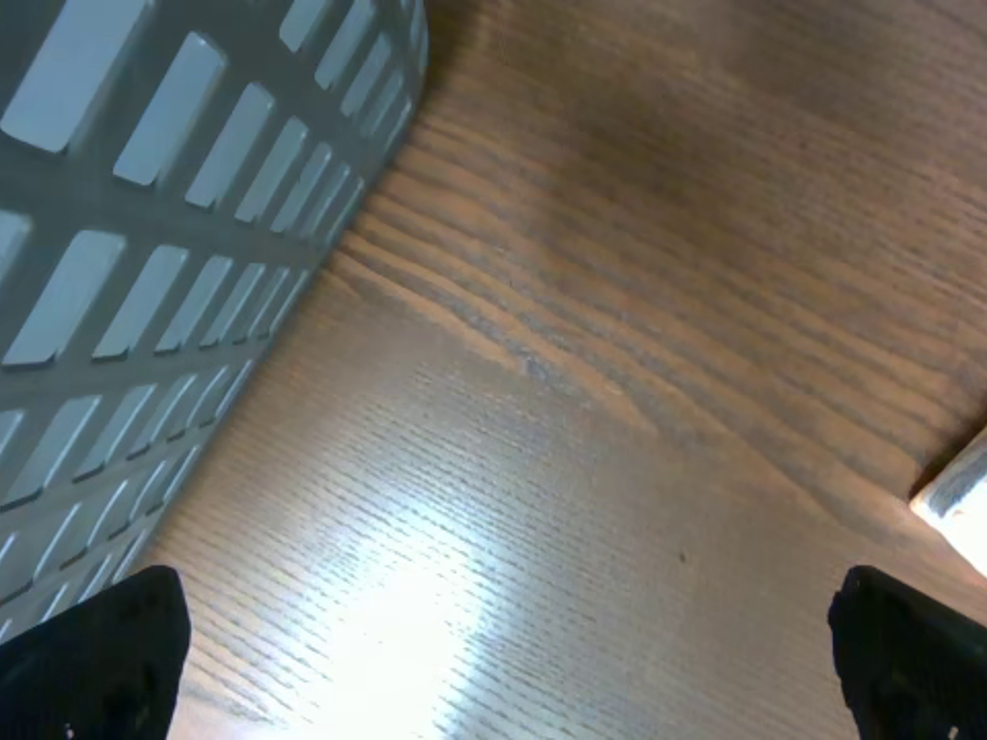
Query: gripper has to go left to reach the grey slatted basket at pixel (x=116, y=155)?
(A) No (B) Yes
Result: B
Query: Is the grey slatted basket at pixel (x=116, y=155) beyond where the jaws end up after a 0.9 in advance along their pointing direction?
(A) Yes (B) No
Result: A
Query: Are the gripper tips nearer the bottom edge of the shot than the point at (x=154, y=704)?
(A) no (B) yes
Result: A
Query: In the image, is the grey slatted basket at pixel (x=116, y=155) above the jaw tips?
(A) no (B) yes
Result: B
